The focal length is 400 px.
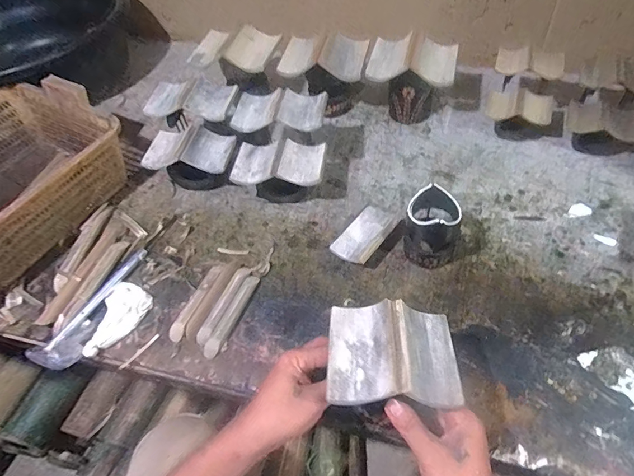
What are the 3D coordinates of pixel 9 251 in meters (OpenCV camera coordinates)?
(-0.398, 0.017, 0.574)

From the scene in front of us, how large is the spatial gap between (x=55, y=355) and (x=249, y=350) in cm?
21.9

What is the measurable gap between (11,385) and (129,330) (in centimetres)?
44.1

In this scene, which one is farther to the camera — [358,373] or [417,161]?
[417,161]

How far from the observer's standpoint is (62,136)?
2.636ft

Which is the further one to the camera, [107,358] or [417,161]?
[417,161]

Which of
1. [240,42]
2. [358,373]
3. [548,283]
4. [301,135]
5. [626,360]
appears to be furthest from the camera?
[240,42]

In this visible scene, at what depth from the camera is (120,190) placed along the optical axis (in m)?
0.659

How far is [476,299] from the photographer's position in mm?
514

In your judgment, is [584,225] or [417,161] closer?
[584,225]

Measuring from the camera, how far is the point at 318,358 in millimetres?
412

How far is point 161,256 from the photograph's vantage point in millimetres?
607

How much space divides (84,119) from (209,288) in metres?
0.474

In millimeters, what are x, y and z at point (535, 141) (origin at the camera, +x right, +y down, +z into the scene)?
(388, -170, 661)

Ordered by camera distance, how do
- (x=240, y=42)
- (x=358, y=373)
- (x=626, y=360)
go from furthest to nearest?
(x=240, y=42) > (x=626, y=360) > (x=358, y=373)

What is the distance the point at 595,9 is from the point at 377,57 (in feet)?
1.370

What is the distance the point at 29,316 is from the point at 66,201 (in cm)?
15.8

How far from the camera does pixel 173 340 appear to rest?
527 millimetres

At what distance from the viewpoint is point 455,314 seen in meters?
0.506

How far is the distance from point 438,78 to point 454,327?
0.405 metres

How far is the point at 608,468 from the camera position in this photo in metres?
0.382

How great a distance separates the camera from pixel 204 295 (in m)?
0.548

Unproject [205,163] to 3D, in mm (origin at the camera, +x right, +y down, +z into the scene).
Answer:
(-168, -115, 638)
